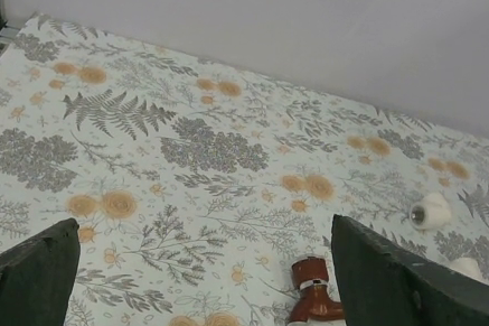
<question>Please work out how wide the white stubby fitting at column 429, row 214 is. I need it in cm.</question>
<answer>6</answer>
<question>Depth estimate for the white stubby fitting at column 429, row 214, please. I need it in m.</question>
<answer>0.59</answer>
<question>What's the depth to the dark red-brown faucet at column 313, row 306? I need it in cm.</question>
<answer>46</answer>
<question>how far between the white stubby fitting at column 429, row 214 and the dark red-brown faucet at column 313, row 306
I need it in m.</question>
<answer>0.24</answer>
